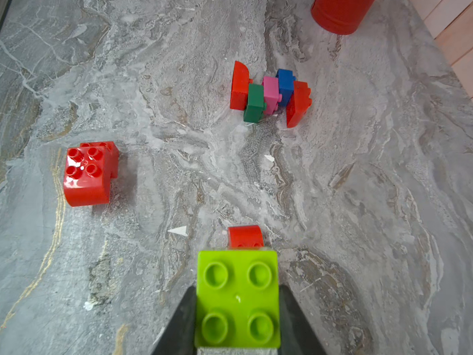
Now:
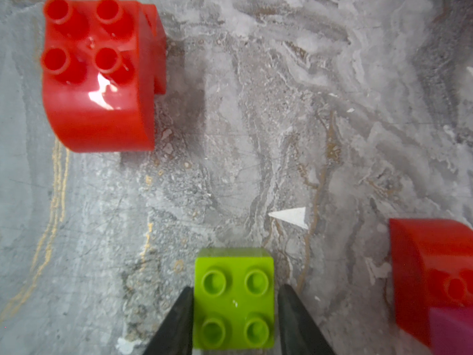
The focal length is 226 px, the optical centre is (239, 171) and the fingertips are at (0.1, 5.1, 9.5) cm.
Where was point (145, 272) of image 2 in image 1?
[101, 266]
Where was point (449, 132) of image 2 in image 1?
[256, 184]
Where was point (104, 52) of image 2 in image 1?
[90, 166]
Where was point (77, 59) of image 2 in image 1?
[79, 169]
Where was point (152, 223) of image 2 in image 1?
[107, 240]
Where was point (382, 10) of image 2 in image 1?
[224, 132]
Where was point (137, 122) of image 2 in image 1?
[102, 191]
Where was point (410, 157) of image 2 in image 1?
[238, 197]
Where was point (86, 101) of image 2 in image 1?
[80, 184]
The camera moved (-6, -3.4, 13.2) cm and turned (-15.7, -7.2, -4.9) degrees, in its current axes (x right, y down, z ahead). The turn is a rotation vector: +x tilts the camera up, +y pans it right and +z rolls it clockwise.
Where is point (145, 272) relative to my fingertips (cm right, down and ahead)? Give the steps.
Same point in image 1: (101, 266)
Lens distortion: small
Corrected for the turn = (101, 266) rotated by (15.7, 7.2, 4.9) degrees = (140, 186)
Shift in y = 186 - 272 = -86 px
Pixels from centre = 186 - 171 = 15 px
Depth = (focal length · move down - pixels from centre · move ahead) / shift = (226 · (-3.4) - 15 · 13.2) / (-86) = (-768.4 - 198) / (-86) = -966.4 / (-86) = 11.2 cm
Right of the camera ≈ -4.7 cm
Down from the camera ≈ 4.7 cm
Offset = (right, down, depth) - fingertips = (-4.7, 4.7, 11.2) - (0.1, 5.1, 9.5) = (-4.8, -0.4, 1.7) cm
Would the fingertips close on that exact spot? no
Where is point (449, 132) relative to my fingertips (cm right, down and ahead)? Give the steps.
Same point in image 1: (256, 184)
Lens distortion: small
Corrected for the turn = (256, 184) rotated by (15.7, 7.2, 4.9) degrees = (287, 124)
Shift in x = 287 - 449 = -162 px
Pixels from centre = 287 - 239 = 48 px
Depth = (focal length · move right - pixels from centre · move ahead) / shift = (226 · (-6) - 48 · 13.2) / (-162) = (-1356 - 633.6) / (-162) = -1989.6 / (-162) = 12.3 cm
Right of the camera = (x - centre x) · depth / focal length = (449 - 239) · 12.3 / 226 = 11.4 cm
Down from the camera = (y - centre y) · depth / focal length = (132 - 171) · 12.3 / 226 = -2.1 cm
Offset = (right, down, depth) - fingertips = (11.4, -2.1, 12.3) - (0.1, 5.1, 9.5) = (11.3, -7.2, 2.8) cm
Would the fingertips close on that exact spot? no
